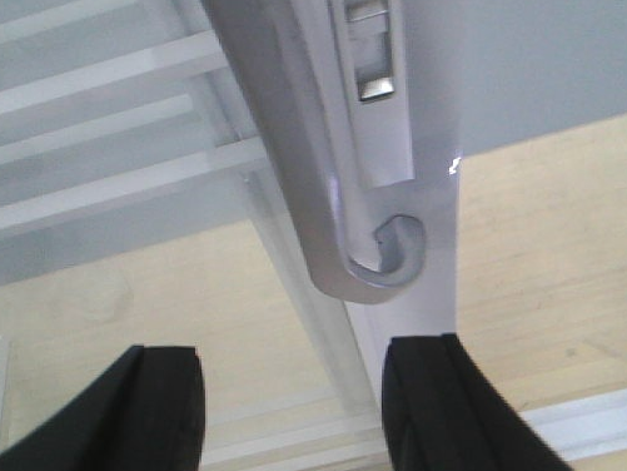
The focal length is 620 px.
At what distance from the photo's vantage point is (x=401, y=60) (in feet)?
0.87

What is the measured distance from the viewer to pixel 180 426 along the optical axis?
94mm

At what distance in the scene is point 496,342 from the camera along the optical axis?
108.7cm

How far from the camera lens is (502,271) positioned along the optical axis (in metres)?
1.15

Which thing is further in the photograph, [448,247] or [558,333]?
[558,333]

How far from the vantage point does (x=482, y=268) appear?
3.817 ft

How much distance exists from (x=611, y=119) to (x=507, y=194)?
0.27 metres

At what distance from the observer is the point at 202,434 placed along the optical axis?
0.12m

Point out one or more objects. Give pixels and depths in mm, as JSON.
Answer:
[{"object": "handle", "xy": [317, 188], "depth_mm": 252}]

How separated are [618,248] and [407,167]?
37.49 inches

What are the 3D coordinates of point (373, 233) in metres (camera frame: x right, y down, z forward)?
(0.034, -0.001, 0.353)

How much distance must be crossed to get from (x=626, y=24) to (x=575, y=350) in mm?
783

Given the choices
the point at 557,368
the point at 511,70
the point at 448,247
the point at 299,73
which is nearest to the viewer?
the point at 299,73

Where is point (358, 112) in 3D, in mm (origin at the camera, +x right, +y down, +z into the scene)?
(20, -56, 284)

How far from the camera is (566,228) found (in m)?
1.17

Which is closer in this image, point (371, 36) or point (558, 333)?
point (371, 36)

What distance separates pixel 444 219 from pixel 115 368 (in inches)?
11.08

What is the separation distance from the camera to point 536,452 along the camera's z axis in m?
0.08
